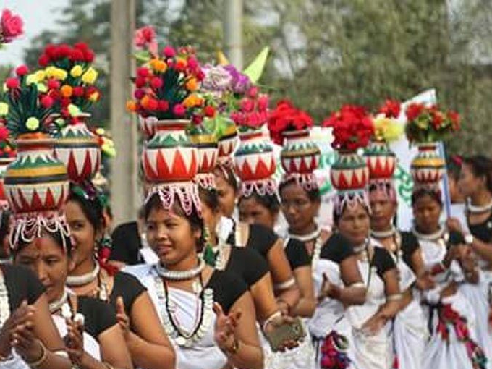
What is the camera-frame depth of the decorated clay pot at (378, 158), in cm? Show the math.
Edge pixels: (379, 141), (379, 179)
True size across the line of sight ≈ 28.6 cm
Apparent size = 179 - 141 = 38 px
Focal length ≈ 1790 px
Depth = focal length · true size / apparent size = 1790 · 28.6 / 38 = 1347.2 cm
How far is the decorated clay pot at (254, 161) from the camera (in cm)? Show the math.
Edge pixels: (262, 128), (262, 194)
True size across the line of sight ≈ 42.7 cm
Apparent size = 194 - 128 = 66 px
Depth = focal length · true size / apparent size = 1790 · 42.7 / 66 = 1158.1 cm
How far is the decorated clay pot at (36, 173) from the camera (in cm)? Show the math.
Edge pixels: (36, 132), (36, 212)
True size across the line of sight ≈ 34.0 cm
Apparent size = 212 - 132 = 80 px
Depth = focal length · true size / apparent size = 1790 · 34.0 / 80 = 760.8 cm
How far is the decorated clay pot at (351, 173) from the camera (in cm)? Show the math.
Edge pixels: (329, 171), (368, 171)
True size across the line of sight ≈ 28.5 cm
Apparent size = 368 - 329 = 39 px
Depth = focal length · true size / apparent size = 1790 · 28.5 / 39 = 1308.1 cm
